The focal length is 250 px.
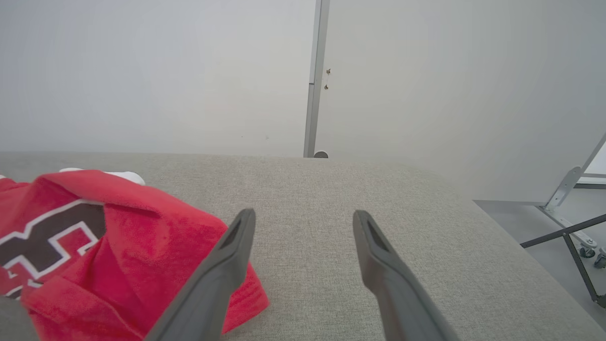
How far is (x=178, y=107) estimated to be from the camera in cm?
59.0

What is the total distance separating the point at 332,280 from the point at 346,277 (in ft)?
0.042

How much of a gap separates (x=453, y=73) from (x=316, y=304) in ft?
2.318

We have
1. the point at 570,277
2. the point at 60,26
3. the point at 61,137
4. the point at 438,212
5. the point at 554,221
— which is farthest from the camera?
the point at 554,221

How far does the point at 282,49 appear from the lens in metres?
0.545

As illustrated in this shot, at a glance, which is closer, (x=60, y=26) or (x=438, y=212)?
(x=438, y=212)

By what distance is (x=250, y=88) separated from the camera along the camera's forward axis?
1.925 ft

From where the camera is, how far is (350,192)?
34.7 centimetres

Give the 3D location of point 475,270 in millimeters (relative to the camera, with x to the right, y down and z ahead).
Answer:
(177, 102, 249)

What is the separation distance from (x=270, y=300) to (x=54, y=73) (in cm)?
68.6

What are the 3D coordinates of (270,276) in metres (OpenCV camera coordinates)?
(-0.028, 0.092, 0.214)

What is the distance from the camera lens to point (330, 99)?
66.8 cm

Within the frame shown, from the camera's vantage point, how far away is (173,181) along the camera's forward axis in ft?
1.069

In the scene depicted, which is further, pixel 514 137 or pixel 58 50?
pixel 514 137

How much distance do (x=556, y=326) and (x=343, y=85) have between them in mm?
583

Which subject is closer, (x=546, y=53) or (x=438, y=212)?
(x=438, y=212)

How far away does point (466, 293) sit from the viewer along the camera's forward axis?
0.726 feet

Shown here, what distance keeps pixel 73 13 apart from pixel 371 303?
70.9cm

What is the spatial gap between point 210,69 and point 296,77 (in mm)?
196

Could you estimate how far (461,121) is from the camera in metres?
0.735

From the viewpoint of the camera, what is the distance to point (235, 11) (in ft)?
1.632

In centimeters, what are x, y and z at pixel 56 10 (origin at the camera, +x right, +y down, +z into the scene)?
(-48.4, -31.5, 45.1)

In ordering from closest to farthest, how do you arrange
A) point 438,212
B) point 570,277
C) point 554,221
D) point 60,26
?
point 438,212
point 60,26
point 570,277
point 554,221
